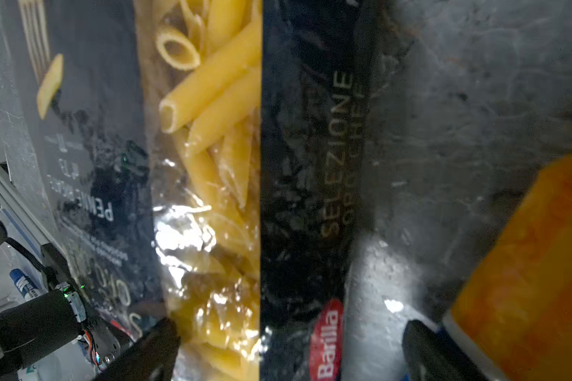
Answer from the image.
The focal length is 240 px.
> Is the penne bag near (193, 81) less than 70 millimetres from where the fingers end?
no
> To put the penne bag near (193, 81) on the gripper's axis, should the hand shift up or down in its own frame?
up
